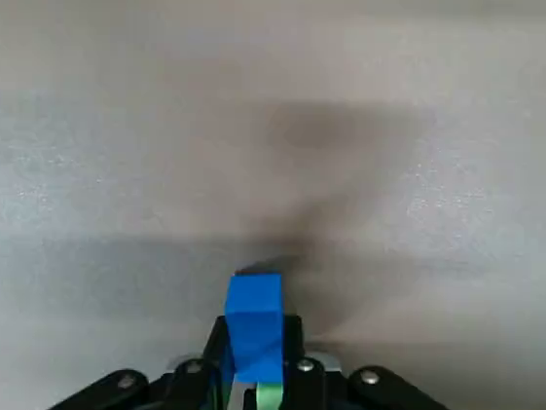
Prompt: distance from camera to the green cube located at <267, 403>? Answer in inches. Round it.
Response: It's roughly 5in from the lens.

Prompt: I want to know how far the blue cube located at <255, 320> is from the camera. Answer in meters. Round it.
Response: Close to 0.12m.

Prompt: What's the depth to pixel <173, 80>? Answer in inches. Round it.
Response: It's about 4in away.

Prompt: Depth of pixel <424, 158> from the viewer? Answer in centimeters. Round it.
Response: I'd estimate 12cm.

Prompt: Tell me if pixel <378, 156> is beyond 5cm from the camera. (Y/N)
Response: Y.

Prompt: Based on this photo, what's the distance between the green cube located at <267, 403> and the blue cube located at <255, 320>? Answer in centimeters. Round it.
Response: About 4cm, straight-line.

